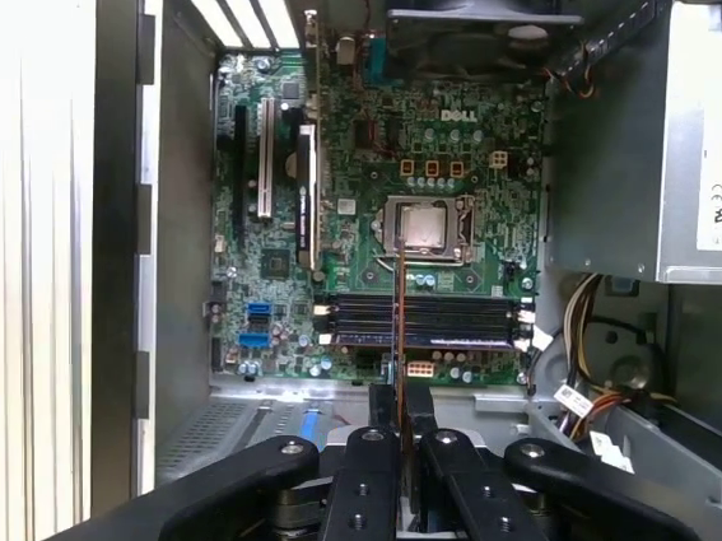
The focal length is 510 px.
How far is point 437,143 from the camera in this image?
14.75 inches

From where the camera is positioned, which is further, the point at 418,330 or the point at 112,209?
the point at 418,330

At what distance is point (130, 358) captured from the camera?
0.23m

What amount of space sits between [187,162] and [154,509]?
27.8cm

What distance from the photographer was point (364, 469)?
10.4cm

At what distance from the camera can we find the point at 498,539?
7.8cm

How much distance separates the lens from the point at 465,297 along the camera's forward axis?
1.232 feet

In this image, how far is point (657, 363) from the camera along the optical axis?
38.9 cm

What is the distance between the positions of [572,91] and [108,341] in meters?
0.31

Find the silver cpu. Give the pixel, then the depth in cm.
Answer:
(424, 227), 37.3 cm

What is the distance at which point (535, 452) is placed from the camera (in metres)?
0.12

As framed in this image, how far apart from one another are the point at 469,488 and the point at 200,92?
1.083 feet

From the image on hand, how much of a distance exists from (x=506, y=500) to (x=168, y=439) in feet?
0.88

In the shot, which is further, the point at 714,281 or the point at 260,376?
the point at 260,376

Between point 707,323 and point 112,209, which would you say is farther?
point 707,323

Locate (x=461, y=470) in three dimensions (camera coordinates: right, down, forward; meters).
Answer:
(0.021, 0.041, 0.104)

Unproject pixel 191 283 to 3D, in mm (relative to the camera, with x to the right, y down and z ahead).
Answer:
(-116, 9, 342)

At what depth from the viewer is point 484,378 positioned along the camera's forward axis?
0.39 metres
